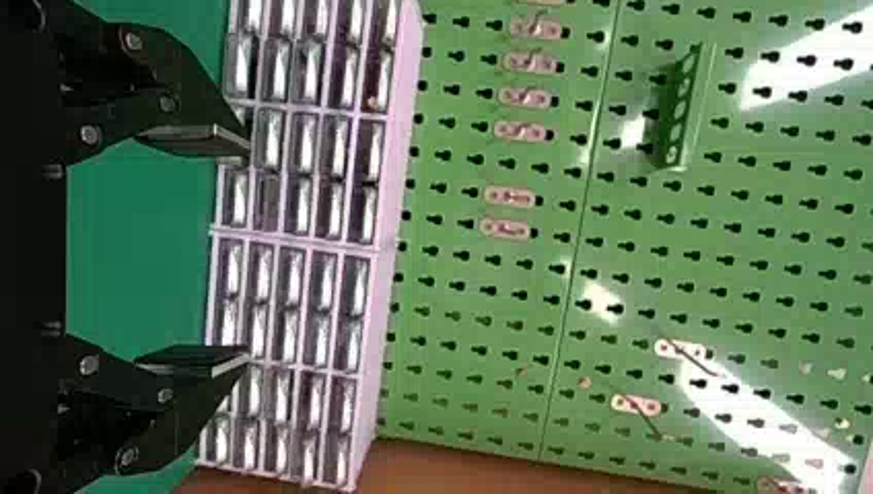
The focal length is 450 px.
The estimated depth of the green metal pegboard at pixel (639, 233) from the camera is 30.0 in.
